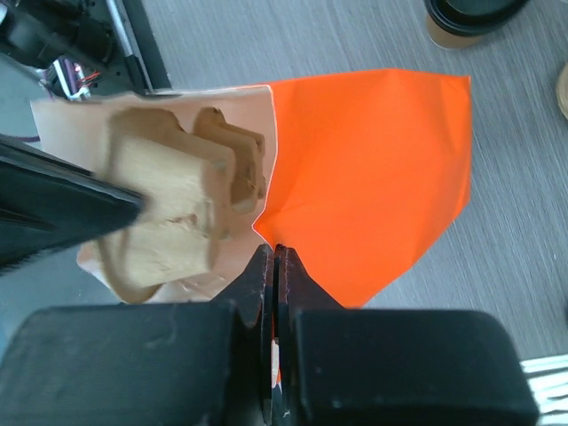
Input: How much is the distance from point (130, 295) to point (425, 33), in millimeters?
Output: 402mm
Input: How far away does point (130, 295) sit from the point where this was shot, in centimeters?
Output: 18.4cm
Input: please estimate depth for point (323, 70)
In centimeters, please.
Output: 42.0cm
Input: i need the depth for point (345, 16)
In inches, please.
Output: 16.0in
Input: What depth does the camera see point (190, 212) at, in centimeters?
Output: 16.8cm
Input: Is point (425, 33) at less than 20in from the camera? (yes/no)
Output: yes
